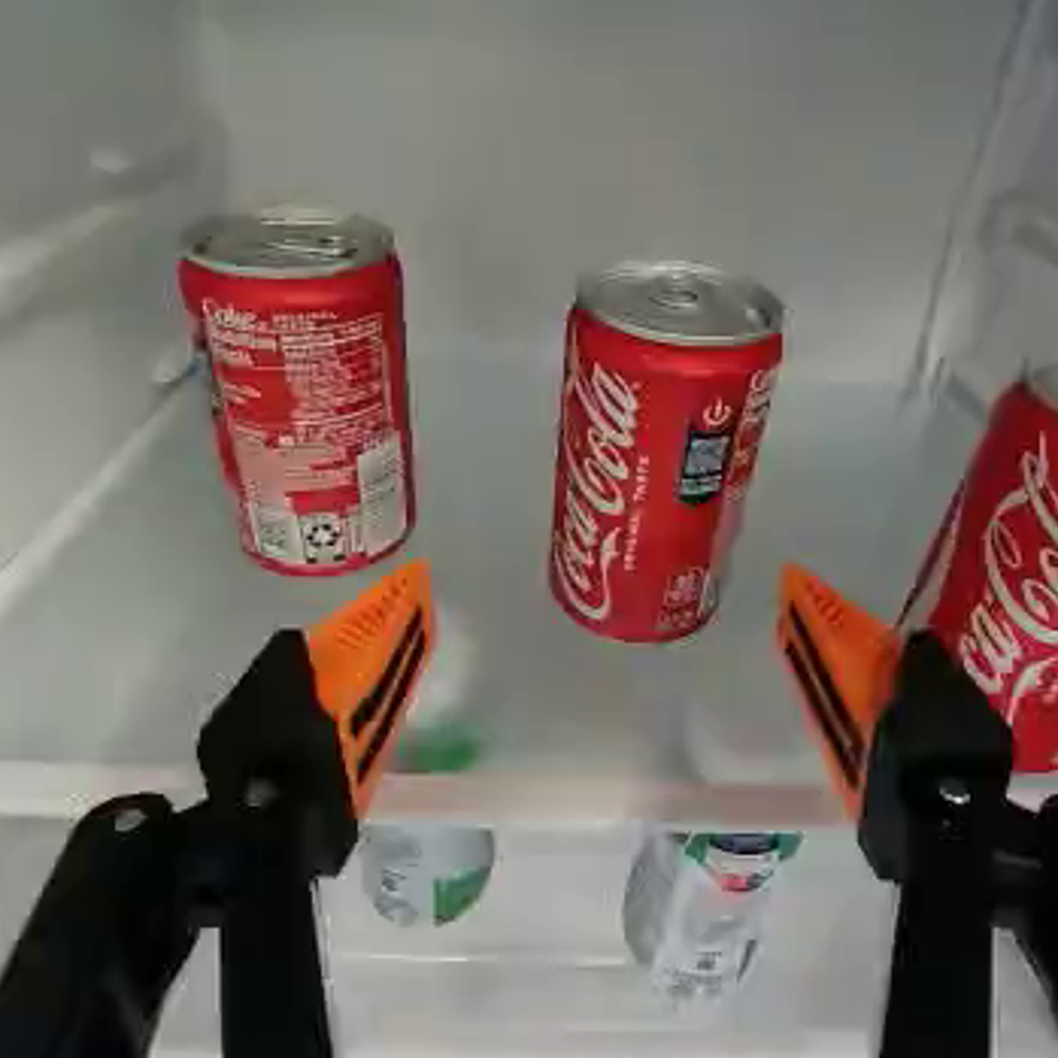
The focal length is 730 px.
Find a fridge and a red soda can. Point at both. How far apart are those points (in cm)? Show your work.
Fridge: at (1023, 34), depth ≈ 32.6 cm
Red soda can: at (289, 292), depth ≈ 18.1 cm
Gap in the image plane ≈ 30.8 cm
Depth gap = 32.6 − 18.1 = 14.5 cm
Total distance = √(gap in the image plane² + depth gap²) = √(30.8² + 14.5²) = 34.0 cm
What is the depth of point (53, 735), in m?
0.19
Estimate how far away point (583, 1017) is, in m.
0.29
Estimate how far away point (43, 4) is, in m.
0.22
